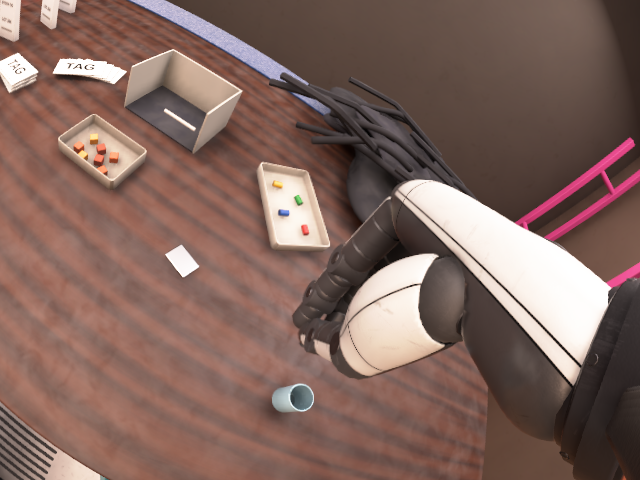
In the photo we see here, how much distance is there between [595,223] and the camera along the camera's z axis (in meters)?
1.488

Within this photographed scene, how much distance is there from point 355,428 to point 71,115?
0.727 meters

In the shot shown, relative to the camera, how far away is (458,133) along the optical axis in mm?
1714

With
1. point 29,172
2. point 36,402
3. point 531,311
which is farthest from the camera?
point 29,172

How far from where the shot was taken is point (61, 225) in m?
0.320

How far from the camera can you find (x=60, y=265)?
298mm

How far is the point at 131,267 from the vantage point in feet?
1.180

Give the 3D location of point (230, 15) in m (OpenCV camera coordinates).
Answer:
(-0.566, -1.420, 1.519)

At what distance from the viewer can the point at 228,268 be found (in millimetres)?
445

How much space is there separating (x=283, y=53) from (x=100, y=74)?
1467 millimetres

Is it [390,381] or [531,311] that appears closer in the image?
[531,311]

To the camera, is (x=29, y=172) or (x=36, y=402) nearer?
(x=36, y=402)

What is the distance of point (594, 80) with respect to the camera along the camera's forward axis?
112.8 centimetres

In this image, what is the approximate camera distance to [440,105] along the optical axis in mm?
1629

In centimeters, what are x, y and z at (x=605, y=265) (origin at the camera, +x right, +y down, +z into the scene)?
(174.8, 15.6, 129.5)

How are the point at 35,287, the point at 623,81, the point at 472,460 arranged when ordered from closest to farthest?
1. the point at 35,287
2. the point at 472,460
3. the point at 623,81

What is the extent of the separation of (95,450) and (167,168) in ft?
1.430

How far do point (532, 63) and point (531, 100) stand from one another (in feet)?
0.768

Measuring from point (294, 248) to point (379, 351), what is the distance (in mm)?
410

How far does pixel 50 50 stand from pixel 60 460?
965 mm

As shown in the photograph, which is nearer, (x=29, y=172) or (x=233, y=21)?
(x=29, y=172)

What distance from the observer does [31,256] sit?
0.276 metres

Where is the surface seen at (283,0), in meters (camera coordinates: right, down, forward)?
(-0.213, -1.400, 1.402)
